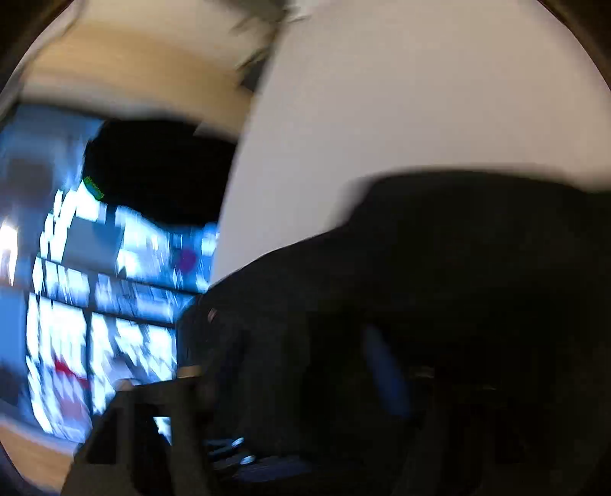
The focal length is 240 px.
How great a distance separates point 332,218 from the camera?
168 mm

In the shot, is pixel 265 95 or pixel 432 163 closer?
pixel 432 163

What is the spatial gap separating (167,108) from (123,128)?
1.747ft

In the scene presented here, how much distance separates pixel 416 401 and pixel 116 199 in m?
1.13

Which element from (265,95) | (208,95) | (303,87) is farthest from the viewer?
(208,95)

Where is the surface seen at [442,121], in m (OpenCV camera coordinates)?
(0.091, -0.091, 0.115)

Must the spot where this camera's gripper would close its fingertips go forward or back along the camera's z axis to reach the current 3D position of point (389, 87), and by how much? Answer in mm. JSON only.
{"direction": "forward", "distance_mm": 28}

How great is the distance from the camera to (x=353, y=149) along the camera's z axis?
171 millimetres

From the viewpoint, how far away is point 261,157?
309 mm

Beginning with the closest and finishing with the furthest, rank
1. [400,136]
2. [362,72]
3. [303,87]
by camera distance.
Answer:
[400,136] → [362,72] → [303,87]

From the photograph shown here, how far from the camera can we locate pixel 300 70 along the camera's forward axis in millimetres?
334

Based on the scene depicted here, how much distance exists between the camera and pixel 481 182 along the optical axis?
0.08m

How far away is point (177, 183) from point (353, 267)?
103.5cm

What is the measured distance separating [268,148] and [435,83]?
23.4 centimetres

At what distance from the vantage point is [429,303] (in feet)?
0.29

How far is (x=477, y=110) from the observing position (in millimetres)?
95

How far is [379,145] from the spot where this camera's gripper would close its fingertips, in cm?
13.5

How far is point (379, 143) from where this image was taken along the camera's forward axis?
0.500 feet

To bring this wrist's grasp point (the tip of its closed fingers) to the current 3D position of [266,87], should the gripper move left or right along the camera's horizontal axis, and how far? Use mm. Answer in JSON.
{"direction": "left", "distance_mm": 93}

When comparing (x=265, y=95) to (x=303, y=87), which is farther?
(x=265, y=95)

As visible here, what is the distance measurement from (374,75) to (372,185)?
157 millimetres

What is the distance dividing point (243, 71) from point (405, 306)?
6.390 ft

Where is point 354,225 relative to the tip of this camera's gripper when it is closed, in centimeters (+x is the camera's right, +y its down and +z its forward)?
(2.8, -5.7, 0.4)

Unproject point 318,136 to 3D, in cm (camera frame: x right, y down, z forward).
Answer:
(1.5, -12.6, 21.4)

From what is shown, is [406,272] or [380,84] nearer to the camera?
[406,272]

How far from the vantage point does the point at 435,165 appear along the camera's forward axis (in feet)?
0.38

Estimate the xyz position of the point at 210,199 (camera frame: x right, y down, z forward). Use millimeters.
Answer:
(-440, -287, 1019)
